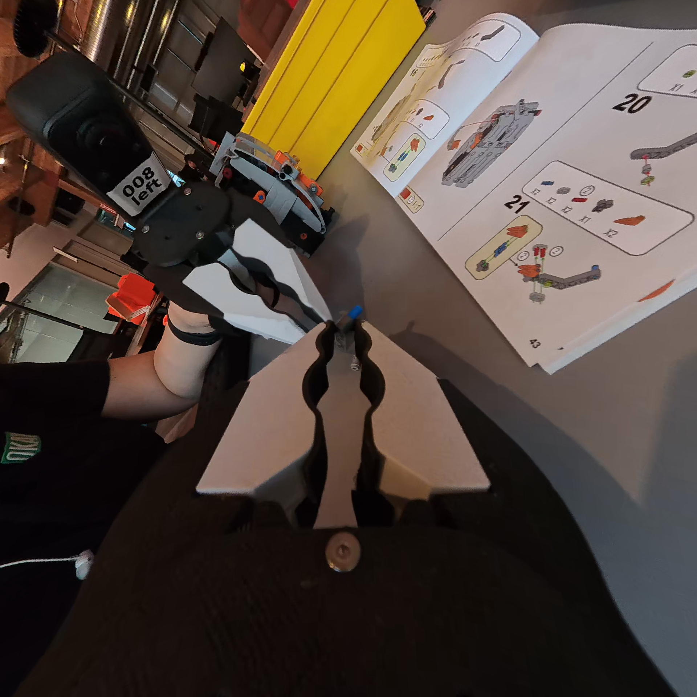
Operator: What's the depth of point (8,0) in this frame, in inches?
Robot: It's 147.6 in away.
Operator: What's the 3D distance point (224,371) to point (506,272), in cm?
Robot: Close to 29.2 cm.
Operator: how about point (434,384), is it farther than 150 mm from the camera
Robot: no
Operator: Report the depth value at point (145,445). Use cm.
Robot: 36.7 cm from the camera.
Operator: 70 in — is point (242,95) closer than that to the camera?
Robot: no
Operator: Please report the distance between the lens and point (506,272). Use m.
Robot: I'd estimate 0.140 m.
